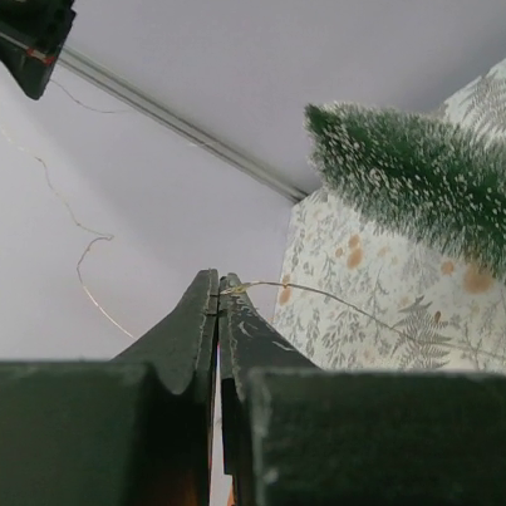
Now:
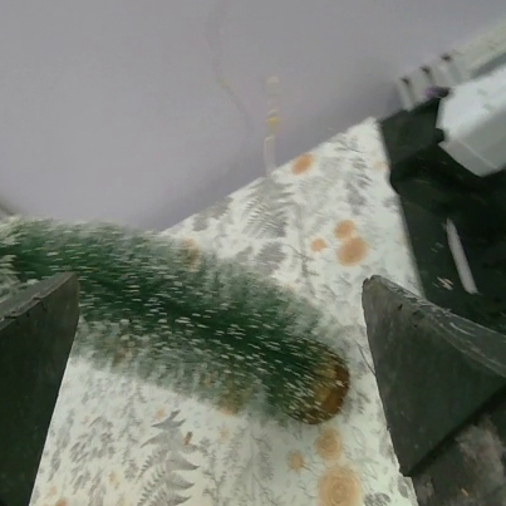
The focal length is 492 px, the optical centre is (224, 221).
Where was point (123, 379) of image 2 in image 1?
[361, 279]
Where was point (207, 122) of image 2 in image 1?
[416, 32]
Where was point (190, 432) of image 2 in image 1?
[438, 312]
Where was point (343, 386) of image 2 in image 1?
out of view
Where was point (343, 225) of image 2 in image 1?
out of view
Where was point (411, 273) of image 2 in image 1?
out of view
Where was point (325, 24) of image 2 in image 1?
out of view
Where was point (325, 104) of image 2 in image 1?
out of view
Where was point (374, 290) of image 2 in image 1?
on the gripper
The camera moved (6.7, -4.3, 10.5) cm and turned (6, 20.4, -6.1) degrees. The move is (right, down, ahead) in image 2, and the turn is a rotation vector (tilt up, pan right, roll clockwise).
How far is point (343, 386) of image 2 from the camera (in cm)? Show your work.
In image 1: out of view, so can't triangulate
Depth by eye ≈ 47.3 cm
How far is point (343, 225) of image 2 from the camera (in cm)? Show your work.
In image 1: out of view, so can't triangulate
Depth by eye ≈ 62.1 cm
